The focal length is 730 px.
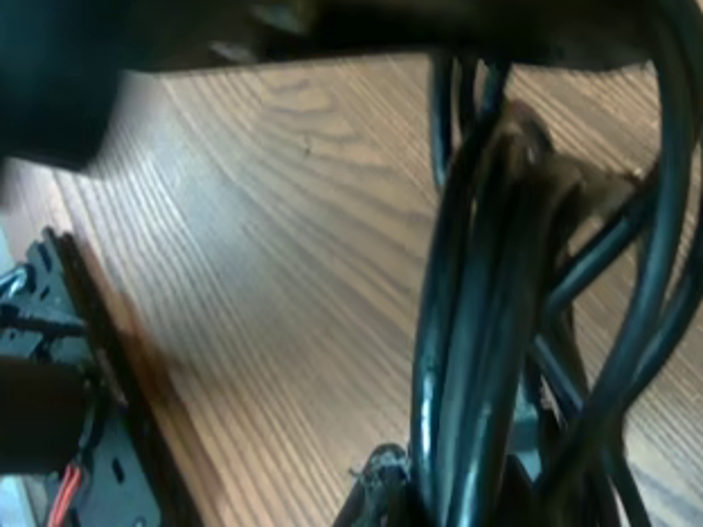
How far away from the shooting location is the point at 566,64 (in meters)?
0.118

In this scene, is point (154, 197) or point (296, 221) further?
point (154, 197)

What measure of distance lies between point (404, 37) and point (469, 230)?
0.037m

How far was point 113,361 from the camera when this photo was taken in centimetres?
47.2

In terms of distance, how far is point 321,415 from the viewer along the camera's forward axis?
0.379 meters

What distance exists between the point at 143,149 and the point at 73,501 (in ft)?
0.761

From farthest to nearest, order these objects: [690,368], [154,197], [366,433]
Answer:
[154,197] → [366,433] → [690,368]

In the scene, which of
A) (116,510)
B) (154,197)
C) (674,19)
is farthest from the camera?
(154,197)

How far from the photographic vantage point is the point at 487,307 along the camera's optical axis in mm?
83

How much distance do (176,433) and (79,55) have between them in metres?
0.407

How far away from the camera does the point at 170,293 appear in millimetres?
478

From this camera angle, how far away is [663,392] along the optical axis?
273 mm

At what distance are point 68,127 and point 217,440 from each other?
14.73 inches

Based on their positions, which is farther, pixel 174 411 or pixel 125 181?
pixel 125 181

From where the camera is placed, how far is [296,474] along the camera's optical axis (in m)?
0.381

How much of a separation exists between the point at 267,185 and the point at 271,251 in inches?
1.67

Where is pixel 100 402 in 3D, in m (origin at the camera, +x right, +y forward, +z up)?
(-0.139, 0.445, -0.077)

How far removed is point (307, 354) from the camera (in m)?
0.394

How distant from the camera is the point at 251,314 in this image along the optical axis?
42.8 cm

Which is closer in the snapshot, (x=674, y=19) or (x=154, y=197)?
(x=674, y=19)

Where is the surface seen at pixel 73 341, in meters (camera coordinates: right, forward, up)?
(-0.165, 0.478, -0.046)

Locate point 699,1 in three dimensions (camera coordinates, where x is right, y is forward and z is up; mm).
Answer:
(153, 298, 116)

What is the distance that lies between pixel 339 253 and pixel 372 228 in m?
0.024
